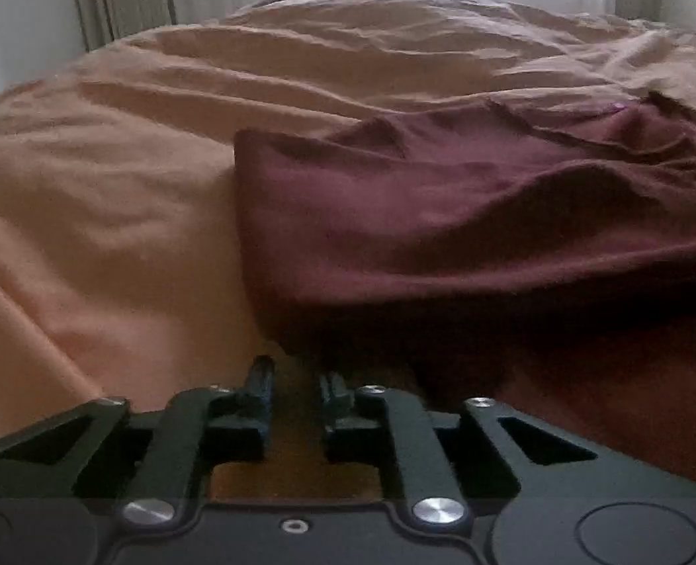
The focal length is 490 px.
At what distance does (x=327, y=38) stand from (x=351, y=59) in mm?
51

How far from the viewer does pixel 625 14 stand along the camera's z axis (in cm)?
210.0

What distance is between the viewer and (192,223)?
23.0cm

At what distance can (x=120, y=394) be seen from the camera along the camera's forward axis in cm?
15.5

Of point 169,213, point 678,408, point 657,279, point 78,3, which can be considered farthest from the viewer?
point 78,3

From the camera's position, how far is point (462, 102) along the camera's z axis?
37.5cm

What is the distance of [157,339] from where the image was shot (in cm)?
18.0

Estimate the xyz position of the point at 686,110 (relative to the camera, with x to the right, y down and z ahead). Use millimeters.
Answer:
(314, -146, 352)

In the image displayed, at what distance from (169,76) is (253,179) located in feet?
0.712

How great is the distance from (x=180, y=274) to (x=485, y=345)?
0.128 m

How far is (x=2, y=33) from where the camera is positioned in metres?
1.485

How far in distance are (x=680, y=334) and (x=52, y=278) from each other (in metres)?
0.274

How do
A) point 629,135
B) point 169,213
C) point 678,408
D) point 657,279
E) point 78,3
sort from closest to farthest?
point 678,408 → point 657,279 → point 169,213 → point 629,135 → point 78,3

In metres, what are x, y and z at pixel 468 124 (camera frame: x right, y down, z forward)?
(0.087, -0.110, 0.330)

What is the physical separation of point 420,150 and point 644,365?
0.637 feet

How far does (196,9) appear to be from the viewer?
2.149 m

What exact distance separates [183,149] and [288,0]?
0.353 metres

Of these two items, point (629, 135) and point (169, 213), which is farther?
point (629, 135)

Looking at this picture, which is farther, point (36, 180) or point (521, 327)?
point (36, 180)

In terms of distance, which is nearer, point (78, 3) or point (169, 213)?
point (169, 213)

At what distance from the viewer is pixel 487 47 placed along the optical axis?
442 millimetres

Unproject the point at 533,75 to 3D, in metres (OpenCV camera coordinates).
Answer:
(0.178, -0.189, 0.411)

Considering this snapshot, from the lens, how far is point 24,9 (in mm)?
1592
